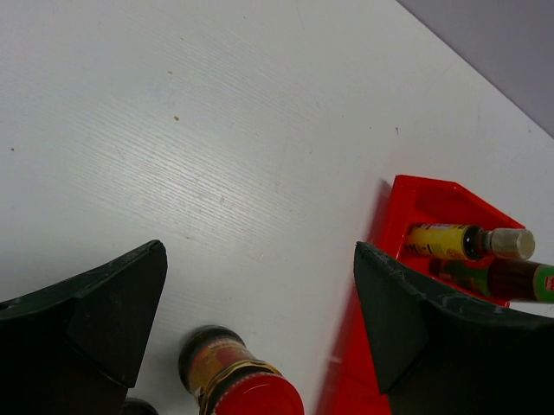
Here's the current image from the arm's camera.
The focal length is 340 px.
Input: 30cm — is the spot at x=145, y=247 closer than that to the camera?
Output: Yes
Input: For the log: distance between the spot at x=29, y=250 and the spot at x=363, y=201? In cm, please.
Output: 34.9
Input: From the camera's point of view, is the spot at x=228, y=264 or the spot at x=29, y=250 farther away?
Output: spot at x=228, y=264
